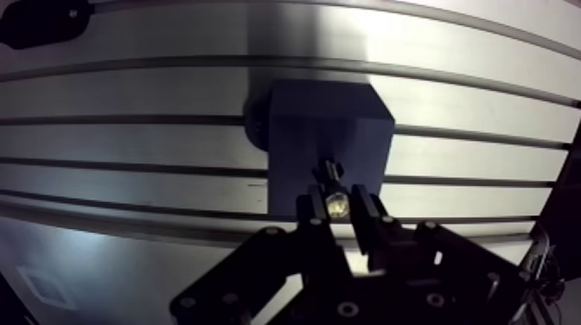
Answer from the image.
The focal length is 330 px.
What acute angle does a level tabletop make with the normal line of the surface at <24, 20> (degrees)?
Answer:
88
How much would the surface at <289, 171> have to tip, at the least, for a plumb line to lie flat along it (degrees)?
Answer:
88
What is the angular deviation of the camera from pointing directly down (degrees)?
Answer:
32
